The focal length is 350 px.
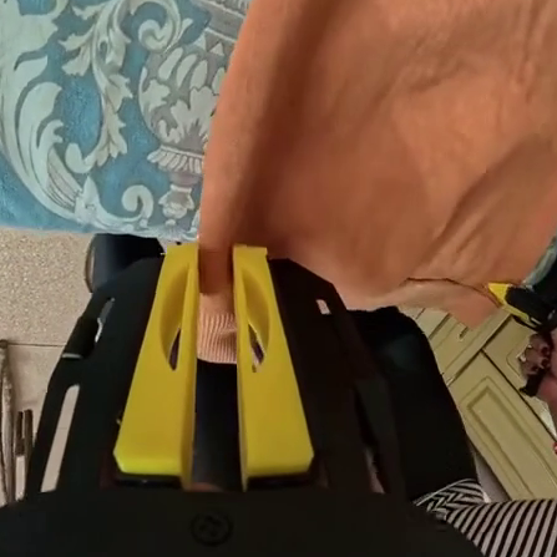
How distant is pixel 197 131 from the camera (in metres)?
0.21

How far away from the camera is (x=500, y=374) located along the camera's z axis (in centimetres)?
182.2

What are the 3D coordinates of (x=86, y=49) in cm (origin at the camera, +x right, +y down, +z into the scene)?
(-9.8, -12.3, 14.2)

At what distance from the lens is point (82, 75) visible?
0.15 meters

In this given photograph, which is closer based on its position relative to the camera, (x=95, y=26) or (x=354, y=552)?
(x=354, y=552)

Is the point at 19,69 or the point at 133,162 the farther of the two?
the point at 133,162

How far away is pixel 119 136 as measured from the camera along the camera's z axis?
18.3 cm

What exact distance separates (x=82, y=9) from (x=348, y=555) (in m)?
0.23

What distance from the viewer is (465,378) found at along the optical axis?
78.69 inches

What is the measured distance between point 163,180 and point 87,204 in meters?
0.05

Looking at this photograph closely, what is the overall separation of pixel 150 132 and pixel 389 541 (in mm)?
218

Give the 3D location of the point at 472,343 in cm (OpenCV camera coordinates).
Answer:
(120.0, 39.4, 198.5)

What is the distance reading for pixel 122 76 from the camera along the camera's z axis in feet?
0.53

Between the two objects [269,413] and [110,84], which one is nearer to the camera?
[269,413]

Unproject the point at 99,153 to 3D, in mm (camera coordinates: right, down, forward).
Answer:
(-106, -75, 183)

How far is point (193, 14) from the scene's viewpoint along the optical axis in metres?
0.16

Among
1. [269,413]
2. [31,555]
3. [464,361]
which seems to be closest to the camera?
[31,555]

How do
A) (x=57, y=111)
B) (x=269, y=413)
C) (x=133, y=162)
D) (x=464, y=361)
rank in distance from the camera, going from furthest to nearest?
(x=464, y=361) > (x=133, y=162) > (x=57, y=111) > (x=269, y=413)

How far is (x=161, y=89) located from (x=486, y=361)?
2.27 metres

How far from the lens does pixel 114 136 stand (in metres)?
0.18

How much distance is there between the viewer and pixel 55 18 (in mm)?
123
